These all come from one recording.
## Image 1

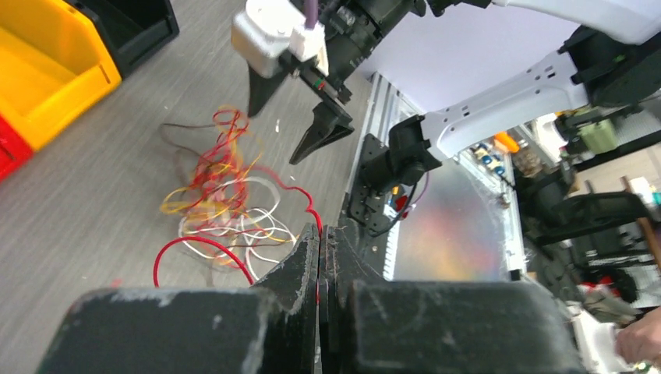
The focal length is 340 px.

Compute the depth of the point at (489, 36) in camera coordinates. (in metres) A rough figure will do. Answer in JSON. {"estimate_m": 0.68}
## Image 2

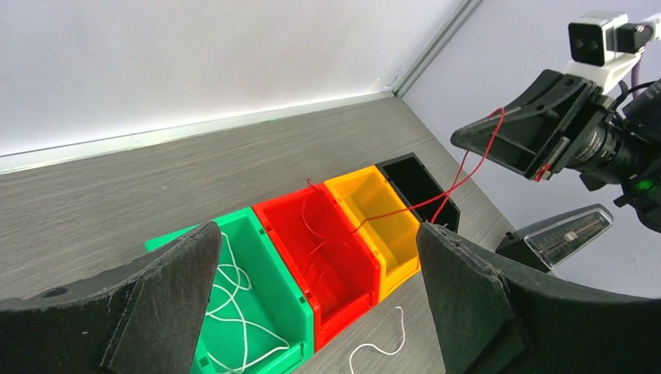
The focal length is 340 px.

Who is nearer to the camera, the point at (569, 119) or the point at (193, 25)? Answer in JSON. {"estimate": "point at (569, 119)"}
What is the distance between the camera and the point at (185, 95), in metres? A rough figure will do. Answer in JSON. {"estimate_m": 0.49}
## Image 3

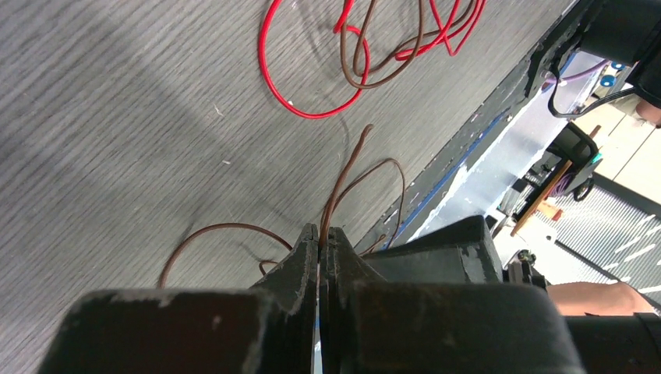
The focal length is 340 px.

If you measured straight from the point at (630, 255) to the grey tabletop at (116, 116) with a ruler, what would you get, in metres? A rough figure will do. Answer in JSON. {"estimate_m": 4.21}
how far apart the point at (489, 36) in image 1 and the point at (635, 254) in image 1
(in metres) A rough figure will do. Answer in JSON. {"estimate_m": 3.38}
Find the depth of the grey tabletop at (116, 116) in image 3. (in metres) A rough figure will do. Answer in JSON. {"estimate_m": 0.09}
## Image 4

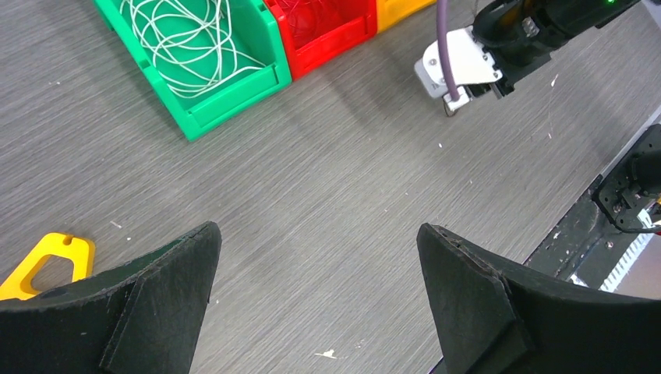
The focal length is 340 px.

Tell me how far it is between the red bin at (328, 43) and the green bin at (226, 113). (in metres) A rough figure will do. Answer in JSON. {"estimate_m": 0.13}
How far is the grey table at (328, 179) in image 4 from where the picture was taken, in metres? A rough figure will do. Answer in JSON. {"estimate_m": 0.38}
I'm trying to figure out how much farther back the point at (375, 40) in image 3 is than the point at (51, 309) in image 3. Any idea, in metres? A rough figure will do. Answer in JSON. {"estimate_m": 0.04}
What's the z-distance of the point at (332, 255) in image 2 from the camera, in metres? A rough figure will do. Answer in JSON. {"estimate_m": 0.49}
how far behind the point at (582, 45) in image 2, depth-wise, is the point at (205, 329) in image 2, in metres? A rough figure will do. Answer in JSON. {"estimate_m": 0.05}
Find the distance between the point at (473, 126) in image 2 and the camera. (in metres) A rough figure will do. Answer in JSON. {"estimate_m": 0.33}
